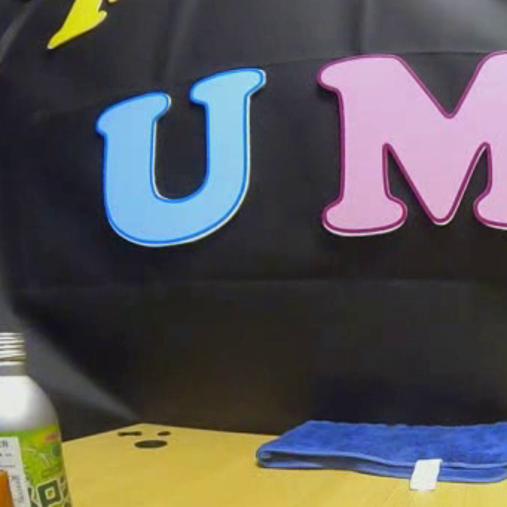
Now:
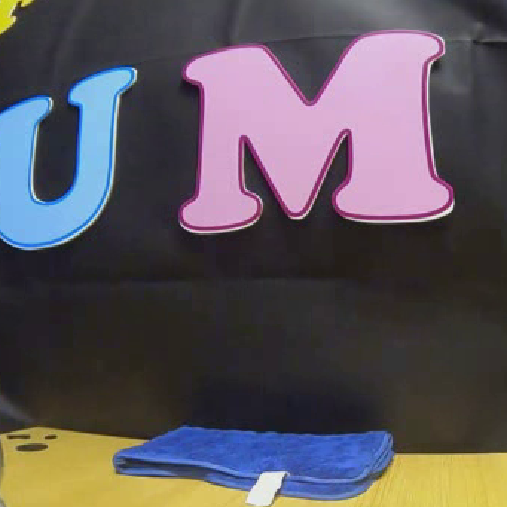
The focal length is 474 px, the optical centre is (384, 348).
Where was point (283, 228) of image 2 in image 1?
[425, 232]
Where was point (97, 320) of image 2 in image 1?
[227, 317]
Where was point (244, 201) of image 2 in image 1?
[389, 206]
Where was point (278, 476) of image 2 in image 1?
[434, 463]
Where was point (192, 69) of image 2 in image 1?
[326, 75]
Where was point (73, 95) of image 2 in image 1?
[196, 94]
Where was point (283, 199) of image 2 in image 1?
[427, 206]
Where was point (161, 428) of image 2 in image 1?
[287, 423]
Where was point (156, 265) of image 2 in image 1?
[293, 264]
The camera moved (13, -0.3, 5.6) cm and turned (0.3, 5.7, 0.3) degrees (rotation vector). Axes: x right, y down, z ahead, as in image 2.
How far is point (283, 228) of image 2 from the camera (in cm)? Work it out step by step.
In image 1: (425, 232)
Lens distortion: too large to triangulate
Depth ≈ 61.7 cm
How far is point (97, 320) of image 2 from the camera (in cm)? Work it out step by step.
In image 1: (227, 317)
Lens distortion: too large to triangulate
Depth ≈ 66.4 cm
